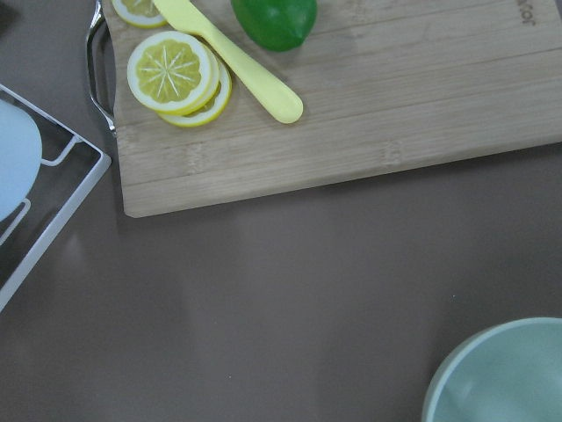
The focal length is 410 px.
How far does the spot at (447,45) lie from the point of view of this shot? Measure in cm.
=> 29 cm
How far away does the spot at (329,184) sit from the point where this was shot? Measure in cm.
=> 29 cm
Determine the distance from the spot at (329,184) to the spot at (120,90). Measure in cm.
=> 16 cm
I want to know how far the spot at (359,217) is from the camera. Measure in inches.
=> 11 in
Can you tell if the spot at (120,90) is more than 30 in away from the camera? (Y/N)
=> N
